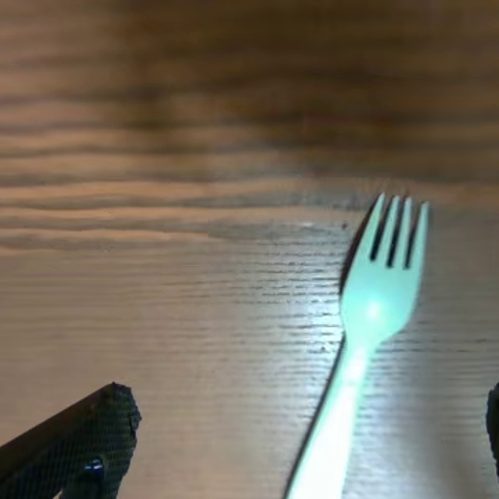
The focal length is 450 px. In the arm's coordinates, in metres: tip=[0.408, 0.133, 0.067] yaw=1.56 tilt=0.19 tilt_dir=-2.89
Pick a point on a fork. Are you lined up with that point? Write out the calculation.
Fork: at (366, 322)
Going straight down, the gripper lands at: (315, 283)
Offset right in the image ≈ 0.019 m
Offset up in the image ≈ -0.011 m
Image right, in the arm's axes = (cos(yaw), sin(yaw)) = (cos(1.56), sin(1.56)) = (0.011, 1.000)
Image up, in the arm's axes = (-sin(yaw), cos(yaw)) = (-1.000, 0.011)
Move = offset right × image right + offset up × image up = 0.019 × (0.011, 1.000) + (-0.011) × (-1.000, 0.011) = (0.011, 0.019) m
Target = tip + move = (0.408, 0.133) + (0.011, 0.019) = (0.419, 0.152) m
Length of the move = √(0.011² + 0.019²) = 0.022 m
Lined up (within 0.02 m)? 0.022 ≥ 0.02, so no
